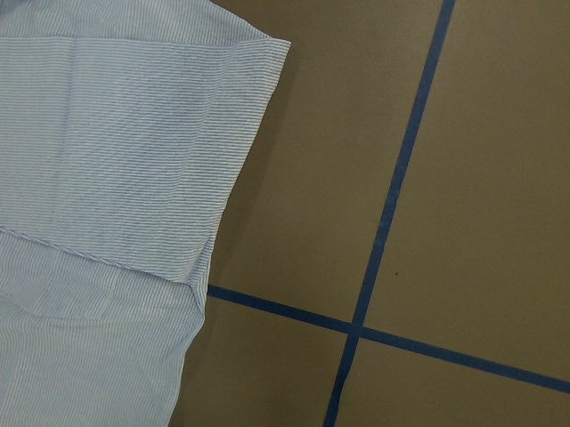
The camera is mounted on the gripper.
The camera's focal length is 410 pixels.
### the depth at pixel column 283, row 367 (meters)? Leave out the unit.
0.360

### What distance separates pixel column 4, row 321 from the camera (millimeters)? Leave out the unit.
352

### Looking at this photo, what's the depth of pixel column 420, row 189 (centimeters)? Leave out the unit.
35.4

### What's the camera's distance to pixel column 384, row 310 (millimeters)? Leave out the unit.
356

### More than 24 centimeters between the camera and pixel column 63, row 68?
Yes.

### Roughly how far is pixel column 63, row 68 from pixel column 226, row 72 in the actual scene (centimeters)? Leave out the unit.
14.5

